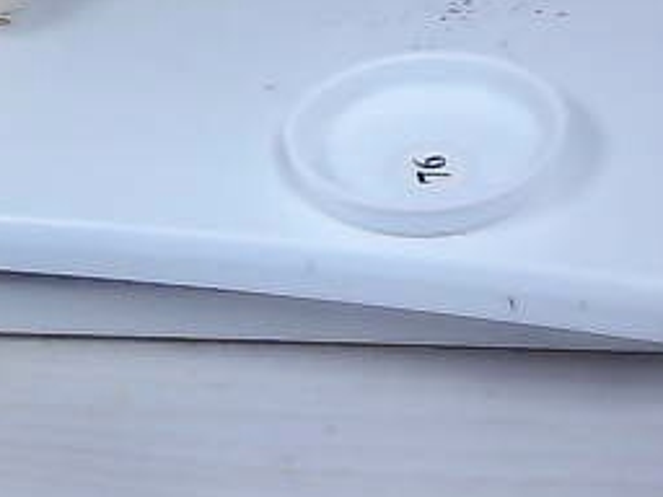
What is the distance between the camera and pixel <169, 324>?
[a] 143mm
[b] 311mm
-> [b] 311mm
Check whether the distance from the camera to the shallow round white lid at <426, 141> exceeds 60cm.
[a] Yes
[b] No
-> [b] No
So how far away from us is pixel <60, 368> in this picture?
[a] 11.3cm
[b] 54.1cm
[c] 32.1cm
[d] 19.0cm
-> [c] 32.1cm
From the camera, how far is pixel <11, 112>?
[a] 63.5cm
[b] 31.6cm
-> [b] 31.6cm
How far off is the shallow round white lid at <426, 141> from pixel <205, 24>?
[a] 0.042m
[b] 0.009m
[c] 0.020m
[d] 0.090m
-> [d] 0.090m
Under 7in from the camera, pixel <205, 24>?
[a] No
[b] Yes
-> [a] No
